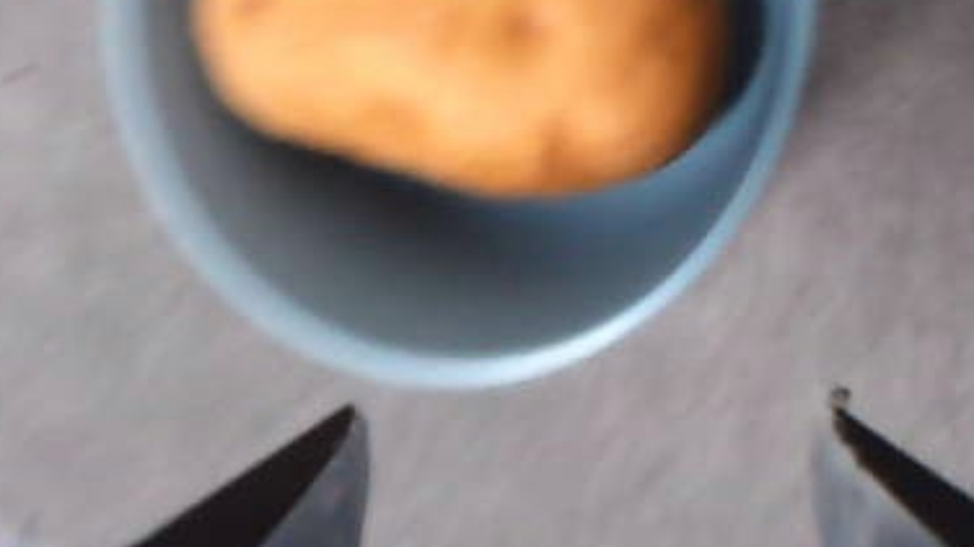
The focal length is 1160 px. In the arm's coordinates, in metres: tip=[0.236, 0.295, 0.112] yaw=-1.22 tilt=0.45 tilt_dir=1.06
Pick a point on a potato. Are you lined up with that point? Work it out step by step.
Potato: at (457, 3)
Spot straight below the gripper: (750, 327)
Offset right in the image ≈ -0.034 m
Offset up in the image ≈ 0.055 m
Image right, in the arm's axes = (cos(yaw), sin(yaw)) = (cos(-1.22), sin(-1.22)) = (0.344, -0.939)
Image up, in the arm's axes = (-sin(yaw), cos(yaw)) = (0.939, 0.344)
Move = offset right × image right + offset up × image up = -0.034 × (0.344, -0.939) + 0.055 × (0.939, 0.344) = (0.040, 0.051) m
Goal = tip + move = (0.236, 0.295) + (0.040, 0.051) = (0.276, 0.346) m
Length of the move = √(0.040² + 0.051²) = 0.065 m
Lined up (within 0.02 m)? 0.065 ≥ 0.02, so no
